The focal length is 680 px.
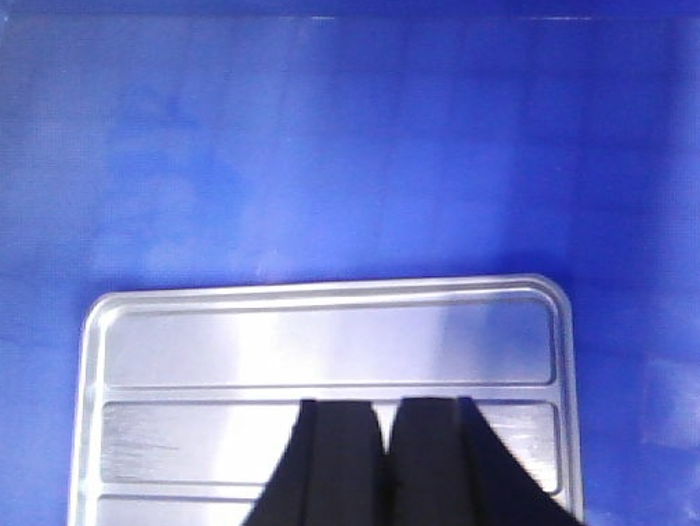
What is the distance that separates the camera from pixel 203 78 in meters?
0.381

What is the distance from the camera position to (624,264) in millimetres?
300

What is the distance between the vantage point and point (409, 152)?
0.340m

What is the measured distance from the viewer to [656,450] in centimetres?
28.2

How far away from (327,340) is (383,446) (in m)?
0.236

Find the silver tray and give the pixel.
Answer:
(325, 349)

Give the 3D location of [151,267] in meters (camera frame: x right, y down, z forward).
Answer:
(-0.105, 0.002, 0.368)

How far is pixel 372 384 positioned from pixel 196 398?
0.281ft

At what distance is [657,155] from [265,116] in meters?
0.196

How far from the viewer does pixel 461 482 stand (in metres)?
0.085

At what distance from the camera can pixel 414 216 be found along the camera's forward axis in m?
0.330

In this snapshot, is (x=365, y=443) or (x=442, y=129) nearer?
(x=365, y=443)

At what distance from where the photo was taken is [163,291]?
35.5 centimetres

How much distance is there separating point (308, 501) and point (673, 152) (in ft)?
0.926

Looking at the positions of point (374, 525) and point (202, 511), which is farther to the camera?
point (202, 511)

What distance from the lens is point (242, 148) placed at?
1.201 feet

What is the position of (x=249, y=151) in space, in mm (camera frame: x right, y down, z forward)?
(-53, -59, 365)
